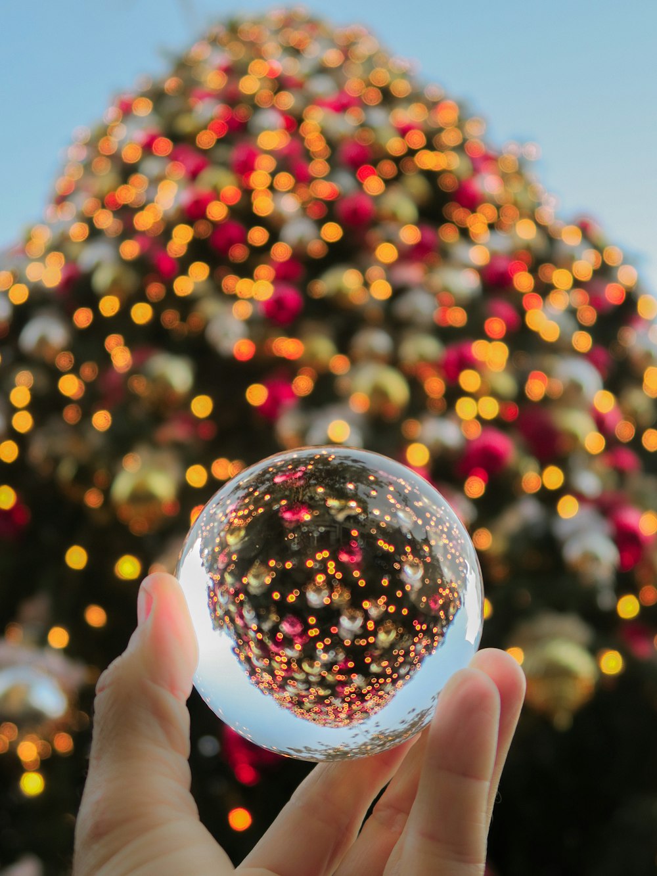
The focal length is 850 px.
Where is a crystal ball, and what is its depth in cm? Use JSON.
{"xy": [328, 602], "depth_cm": 21.1}
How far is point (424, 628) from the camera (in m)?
0.217
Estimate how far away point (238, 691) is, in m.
0.222
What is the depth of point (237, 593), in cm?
21.7
